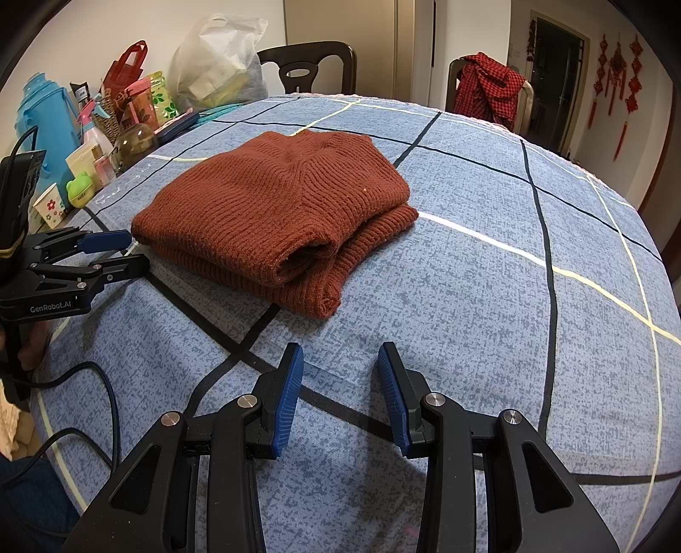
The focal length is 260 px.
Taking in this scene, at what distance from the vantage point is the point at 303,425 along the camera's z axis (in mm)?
103

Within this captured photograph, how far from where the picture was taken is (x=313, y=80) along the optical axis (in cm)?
66.9

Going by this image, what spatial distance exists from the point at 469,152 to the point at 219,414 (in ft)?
1.24

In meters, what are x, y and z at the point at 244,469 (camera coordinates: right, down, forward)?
(-0.023, 0.045, 0.050)

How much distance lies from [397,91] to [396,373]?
115.4 centimetres

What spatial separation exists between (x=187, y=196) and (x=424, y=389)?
0.19 m

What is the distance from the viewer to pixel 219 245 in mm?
124

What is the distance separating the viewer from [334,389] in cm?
11.4

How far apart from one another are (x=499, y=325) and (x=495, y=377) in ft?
0.11

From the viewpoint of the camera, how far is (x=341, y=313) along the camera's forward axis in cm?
14.1

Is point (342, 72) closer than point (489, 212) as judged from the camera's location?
No

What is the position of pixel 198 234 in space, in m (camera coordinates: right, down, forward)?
(-0.079, -0.029, 0.132)

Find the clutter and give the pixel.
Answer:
(88, 135)

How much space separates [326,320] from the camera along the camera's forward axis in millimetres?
139

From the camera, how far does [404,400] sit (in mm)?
79

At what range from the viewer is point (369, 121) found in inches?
14.19

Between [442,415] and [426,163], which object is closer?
[442,415]
